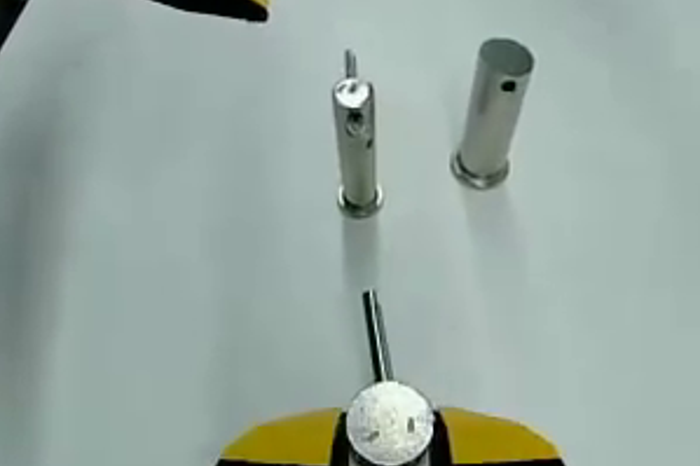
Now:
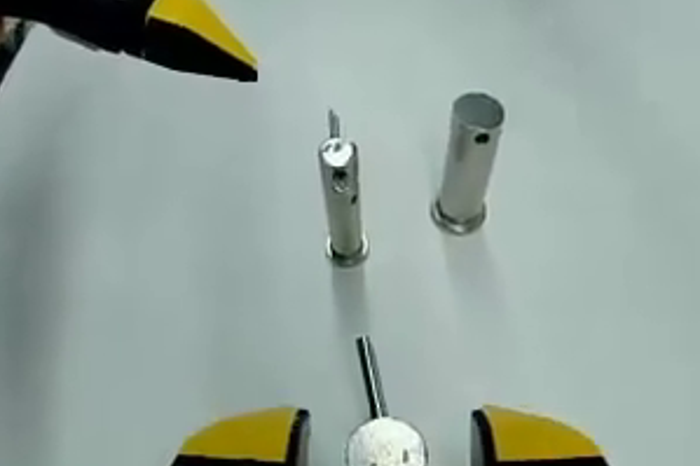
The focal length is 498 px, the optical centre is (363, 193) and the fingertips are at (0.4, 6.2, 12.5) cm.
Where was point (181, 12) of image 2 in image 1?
out of view
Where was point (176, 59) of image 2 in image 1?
out of view
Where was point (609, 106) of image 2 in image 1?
[641, 67]
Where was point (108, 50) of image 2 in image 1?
out of view
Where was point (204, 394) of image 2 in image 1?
[209, 350]
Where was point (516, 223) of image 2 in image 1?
[540, 180]
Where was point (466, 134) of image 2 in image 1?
[491, 82]
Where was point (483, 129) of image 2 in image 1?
[510, 77]
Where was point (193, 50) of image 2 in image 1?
out of view
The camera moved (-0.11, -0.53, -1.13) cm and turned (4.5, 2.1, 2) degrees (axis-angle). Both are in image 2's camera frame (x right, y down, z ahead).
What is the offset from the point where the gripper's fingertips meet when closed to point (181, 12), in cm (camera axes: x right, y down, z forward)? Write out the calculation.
In image 1: out of view, so can't triangulate
Depth ≈ 16.1 cm
Right of the camera ≈ -6.5 cm
Down from the camera ≈ -6.4 cm
From the fingertips = (right, down, depth) − fingertips = (-6.5, -6.4, 16.1) − (0.4, 6.2, 12.5) = (-6.9, -12.6, 3.6) cm
If I closed now, would that point be between the fingertips? no
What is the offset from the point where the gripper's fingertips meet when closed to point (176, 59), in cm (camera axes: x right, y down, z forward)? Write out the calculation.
In image 1: out of view, so can't triangulate
Depth ≈ 16.7 cm
Right of the camera ≈ -6.8 cm
Down from the camera ≈ -4.8 cm
From the fingertips = (right, down, depth) − fingertips = (-6.8, -4.8, 16.7) − (0.4, 6.2, 12.5) = (-7.2, -11.0, 4.2) cm
If I closed now, would that point be between the fingertips? no
